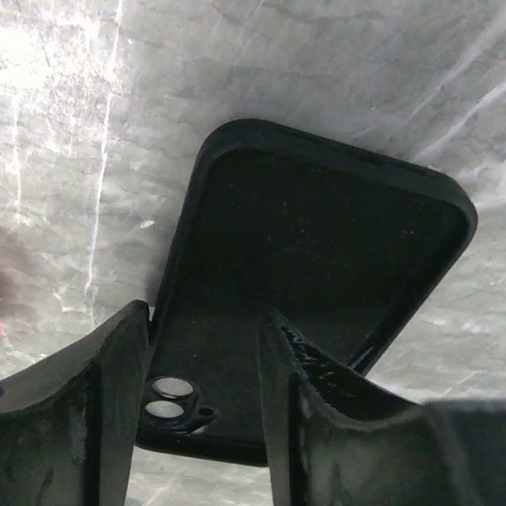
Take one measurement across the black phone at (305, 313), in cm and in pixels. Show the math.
Real size ≈ 7.8 cm
Edges: (164, 272), (392, 339)
Size in pixels = √((392 − 164)² + (339 − 272)²) = 238 px
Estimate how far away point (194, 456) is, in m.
0.202
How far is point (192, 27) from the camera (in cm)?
10.1
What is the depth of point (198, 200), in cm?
12.2
